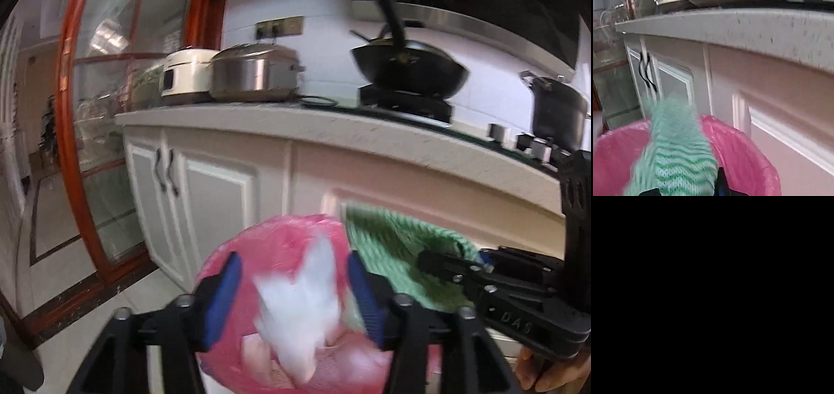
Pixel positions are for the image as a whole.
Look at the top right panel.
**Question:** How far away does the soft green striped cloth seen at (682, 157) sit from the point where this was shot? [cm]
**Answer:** About 9.9 centimeters from the camera.

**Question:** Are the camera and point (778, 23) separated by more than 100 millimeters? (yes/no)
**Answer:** Yes.

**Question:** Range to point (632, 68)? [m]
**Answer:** Around 0.959 meters.

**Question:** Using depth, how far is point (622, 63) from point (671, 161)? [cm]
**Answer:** Roughly 120.7 centimeters in a straight line.

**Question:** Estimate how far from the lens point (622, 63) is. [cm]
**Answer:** 117.2 centimeters or so.

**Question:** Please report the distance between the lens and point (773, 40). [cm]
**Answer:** Depth: 18.2 centimeters.

